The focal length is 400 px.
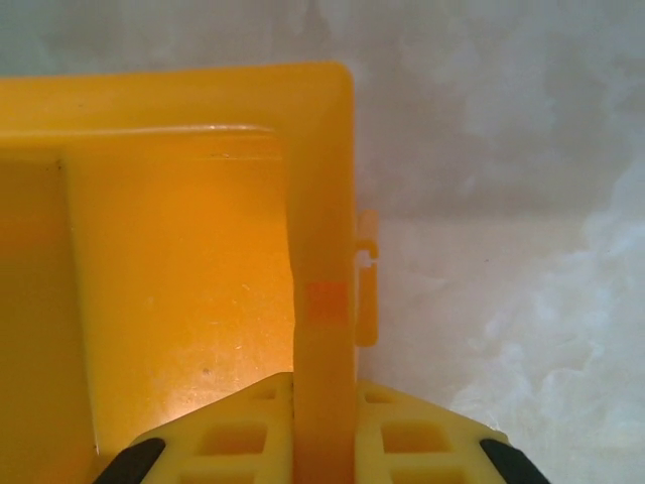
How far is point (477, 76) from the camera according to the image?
0.406 ft

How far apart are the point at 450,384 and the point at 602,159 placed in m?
0.091

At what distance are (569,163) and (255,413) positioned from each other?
120 mm

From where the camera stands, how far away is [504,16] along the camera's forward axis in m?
0.120

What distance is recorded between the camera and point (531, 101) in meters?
0.123

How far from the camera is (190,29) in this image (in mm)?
132

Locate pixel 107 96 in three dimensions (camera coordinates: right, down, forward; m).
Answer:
(-0.035, -0.025, 0.065)

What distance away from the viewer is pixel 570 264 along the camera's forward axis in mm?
131

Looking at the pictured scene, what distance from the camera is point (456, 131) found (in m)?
0.128

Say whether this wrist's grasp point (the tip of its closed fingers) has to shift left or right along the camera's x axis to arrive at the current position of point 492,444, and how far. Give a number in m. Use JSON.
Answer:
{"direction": "right", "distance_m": 0.026}

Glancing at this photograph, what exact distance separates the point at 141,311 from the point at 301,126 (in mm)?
115

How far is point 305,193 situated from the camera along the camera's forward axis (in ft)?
0.206

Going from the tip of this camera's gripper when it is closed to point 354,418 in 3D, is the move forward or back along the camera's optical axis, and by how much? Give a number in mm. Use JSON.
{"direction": "back", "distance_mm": 27}

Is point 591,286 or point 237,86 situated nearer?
point 237,86

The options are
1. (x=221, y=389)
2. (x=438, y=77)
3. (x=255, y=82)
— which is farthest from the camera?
(x=221, y=389)

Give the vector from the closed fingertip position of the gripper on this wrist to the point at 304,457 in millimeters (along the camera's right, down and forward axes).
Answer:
(-4, 0, -27)

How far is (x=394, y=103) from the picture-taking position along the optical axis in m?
0.129

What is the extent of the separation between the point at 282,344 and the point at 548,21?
0.443 feet

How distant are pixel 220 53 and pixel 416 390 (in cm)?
13.8

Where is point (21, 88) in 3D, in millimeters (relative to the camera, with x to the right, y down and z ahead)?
(-51, -27, 66)

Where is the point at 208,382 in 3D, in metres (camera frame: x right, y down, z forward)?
(-0.043, 0.052, 0.150)

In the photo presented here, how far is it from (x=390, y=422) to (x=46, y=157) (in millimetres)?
138

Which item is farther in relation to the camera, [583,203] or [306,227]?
[583,203]

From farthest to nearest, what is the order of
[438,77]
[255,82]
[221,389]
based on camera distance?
[221,389] → [438,77] → [255,82]

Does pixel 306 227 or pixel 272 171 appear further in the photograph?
pixel 272 171

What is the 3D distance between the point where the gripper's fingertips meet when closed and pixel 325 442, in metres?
0.027

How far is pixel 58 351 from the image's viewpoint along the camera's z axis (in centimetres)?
14.1
